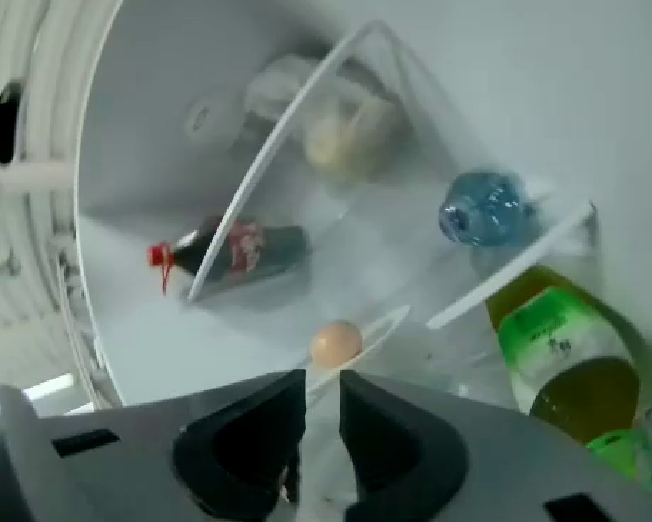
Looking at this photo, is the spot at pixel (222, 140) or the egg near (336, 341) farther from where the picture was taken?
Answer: The spot at pixel (222, 140).
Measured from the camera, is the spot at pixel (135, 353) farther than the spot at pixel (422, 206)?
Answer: No.
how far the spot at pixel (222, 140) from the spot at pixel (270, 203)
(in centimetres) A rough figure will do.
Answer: Around 19 cm.
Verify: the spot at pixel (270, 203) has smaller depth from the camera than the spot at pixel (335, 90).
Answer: No.
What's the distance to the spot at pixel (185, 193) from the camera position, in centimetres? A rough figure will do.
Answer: Around 38 cm.
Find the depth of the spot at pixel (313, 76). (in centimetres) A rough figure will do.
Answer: Around 15 cm.
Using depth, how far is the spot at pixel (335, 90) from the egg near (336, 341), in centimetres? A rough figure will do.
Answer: Around 30 cm.
